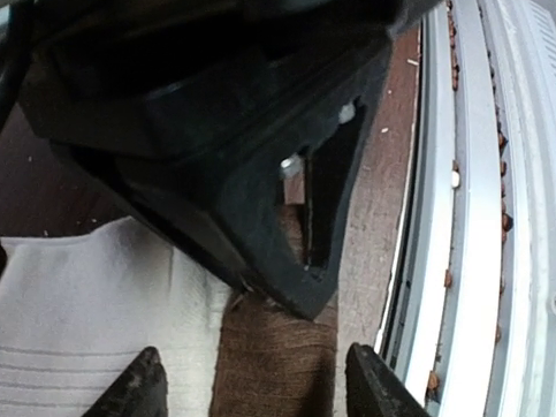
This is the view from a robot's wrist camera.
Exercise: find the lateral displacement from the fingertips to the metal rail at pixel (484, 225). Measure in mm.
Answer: Right 104 mm.
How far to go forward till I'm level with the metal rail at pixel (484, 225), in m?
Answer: 0.068 m.
